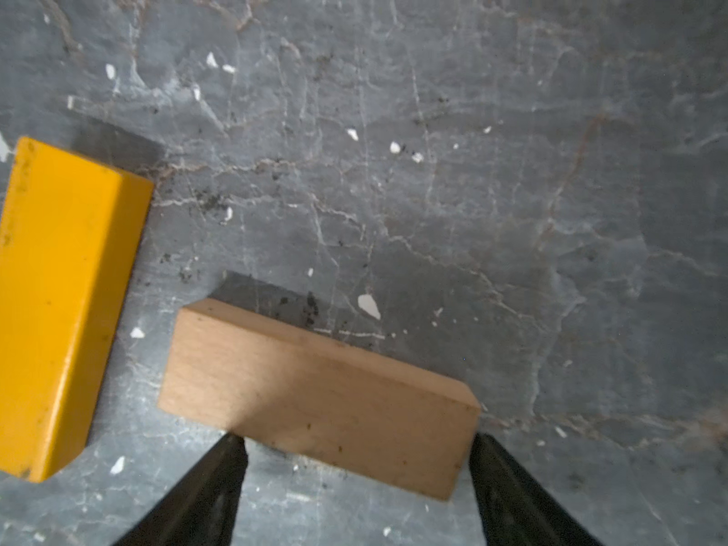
If I drew a straight line from the point at column 693, row 452 to the tan block at column 316, row 402, how long would it be in centimetres? No need to be exact. Answer in JSON. -> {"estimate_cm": 13}
depth check: the point at column 278, row 481 vs the point at column 70, row 168, which is farther
Answer in JSON. -> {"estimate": "point at column 278, row 481"}
distance the orange-yellow block at column 51, row 308 and the point at column 70, row 168
(in centimetres) No need to be exact. Answer in JSON. -> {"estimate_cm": 4}
How much distance separates the camera from the orange-yellow block at column 51, row 308 in centimetres? No need to be exact. Answer in JSON. -> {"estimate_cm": 9}
What's the straight distance from the point at column 386, row 169 over to the point at column 149, row 280 in centimetres? No need to be exact. Answer in JSON. -> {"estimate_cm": 8}
camera to the tan block at column 316, row 402 distance pls
(in centimetres) No need to be exact. Answer in JSON. -> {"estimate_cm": 9}
